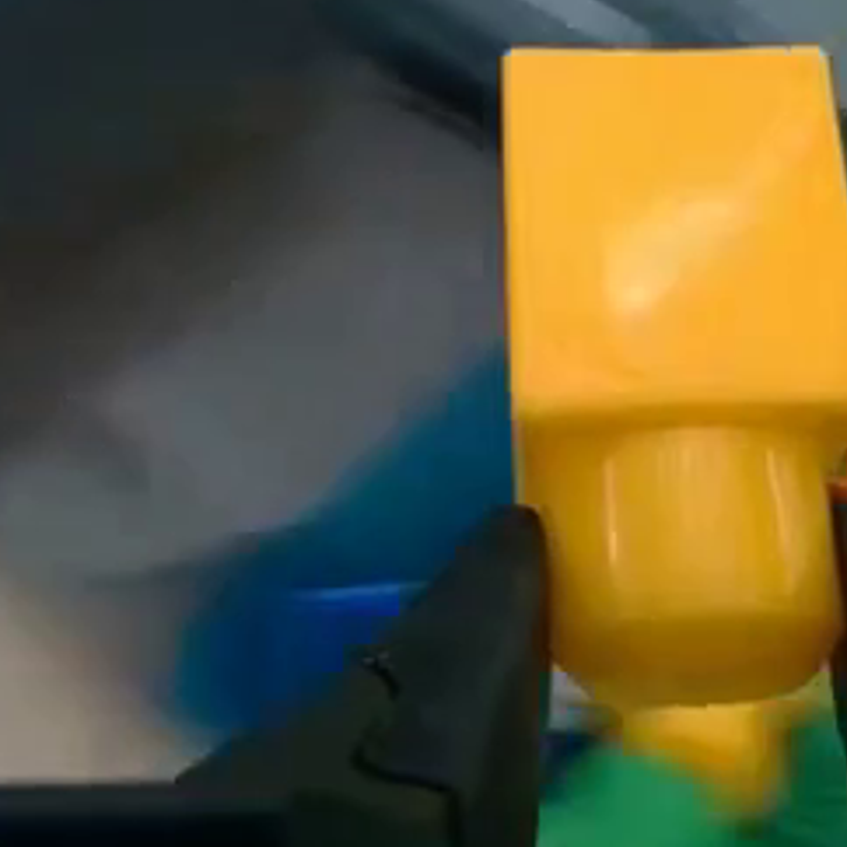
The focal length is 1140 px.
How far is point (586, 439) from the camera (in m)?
0.09
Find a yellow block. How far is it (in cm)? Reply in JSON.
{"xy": [670, 320], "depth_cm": 9.1}
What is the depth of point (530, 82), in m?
0.10
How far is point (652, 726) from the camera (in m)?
0.18
